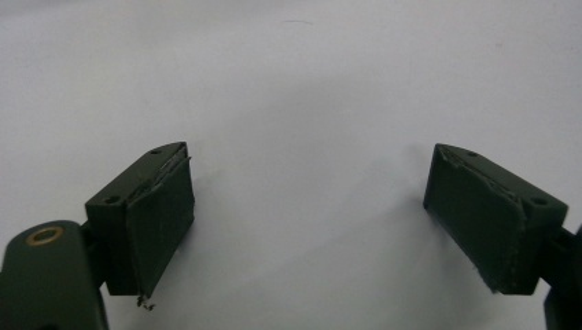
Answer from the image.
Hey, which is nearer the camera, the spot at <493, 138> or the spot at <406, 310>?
spot at <406, 310>
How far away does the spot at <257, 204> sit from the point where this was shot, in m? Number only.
0.105
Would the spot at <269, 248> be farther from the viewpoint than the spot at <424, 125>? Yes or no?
no
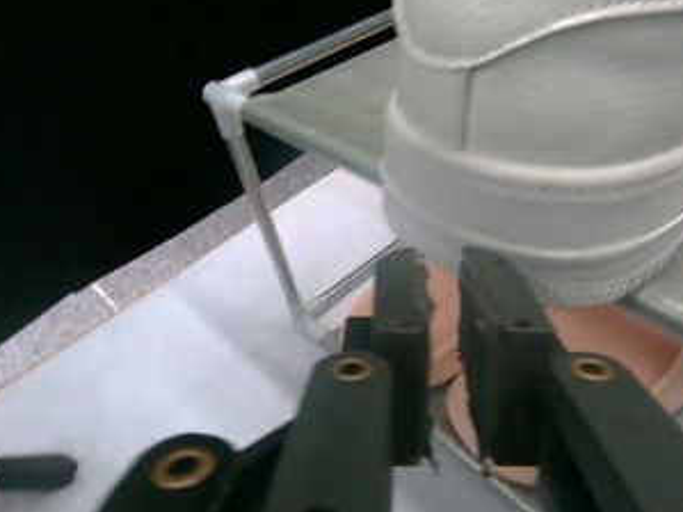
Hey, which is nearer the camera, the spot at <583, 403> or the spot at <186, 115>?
spot at <583, 403>
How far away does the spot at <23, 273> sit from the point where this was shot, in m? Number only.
1.163
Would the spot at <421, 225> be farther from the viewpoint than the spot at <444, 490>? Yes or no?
no
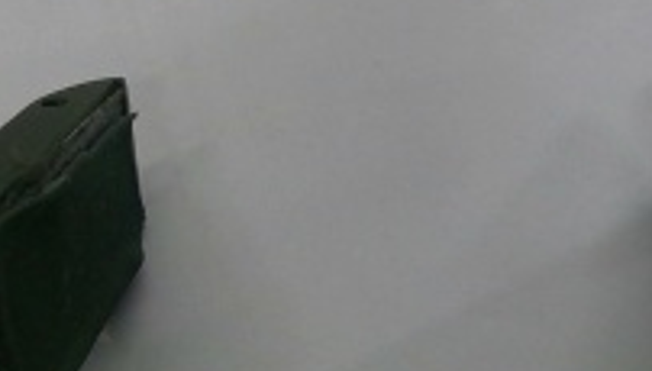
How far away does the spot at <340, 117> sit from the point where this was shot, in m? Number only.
0.113
